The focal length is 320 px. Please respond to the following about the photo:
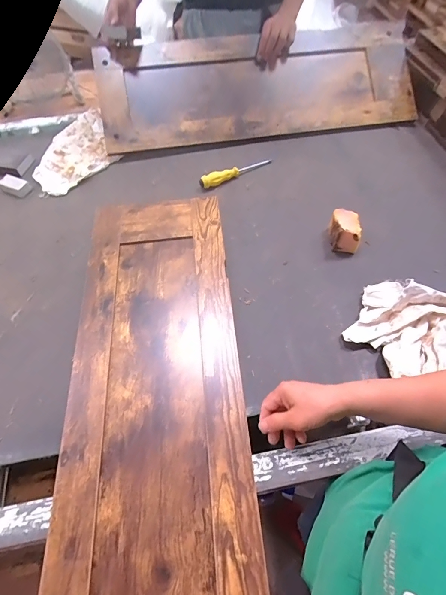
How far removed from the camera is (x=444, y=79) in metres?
0.751

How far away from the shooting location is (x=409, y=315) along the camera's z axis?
1.780 feet

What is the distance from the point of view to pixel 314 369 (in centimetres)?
53.3

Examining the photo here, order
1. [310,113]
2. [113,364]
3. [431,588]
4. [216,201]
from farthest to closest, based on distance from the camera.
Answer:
[310,113] → [216,201] → [113,364] → [431,588]

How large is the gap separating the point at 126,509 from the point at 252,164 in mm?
741

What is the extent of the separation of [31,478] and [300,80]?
1.097 m

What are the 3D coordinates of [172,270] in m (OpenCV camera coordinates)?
(-0.100, -0.053, 0.636)

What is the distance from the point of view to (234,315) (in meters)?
0.584

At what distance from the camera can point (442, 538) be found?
0.189 meters

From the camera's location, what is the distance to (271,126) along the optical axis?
0.867 metres

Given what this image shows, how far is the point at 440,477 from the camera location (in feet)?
0.742

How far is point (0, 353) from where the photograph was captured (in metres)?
0.571

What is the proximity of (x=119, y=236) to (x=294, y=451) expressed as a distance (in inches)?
20.70

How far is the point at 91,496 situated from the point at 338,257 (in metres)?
0.578

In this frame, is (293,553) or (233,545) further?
(293,553)

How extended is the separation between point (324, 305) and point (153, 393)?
1.109 feet

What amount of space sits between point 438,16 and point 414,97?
1416 mm

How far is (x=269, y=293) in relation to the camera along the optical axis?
2.008 feet

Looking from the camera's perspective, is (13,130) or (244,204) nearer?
(244,204)

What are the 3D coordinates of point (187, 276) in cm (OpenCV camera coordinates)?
(-6.8, -4.1, 62.6)

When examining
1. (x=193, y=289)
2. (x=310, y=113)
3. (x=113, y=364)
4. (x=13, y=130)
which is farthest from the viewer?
(x=13, y=130)

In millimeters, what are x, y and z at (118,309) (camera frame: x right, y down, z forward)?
(-192, 22, 595)
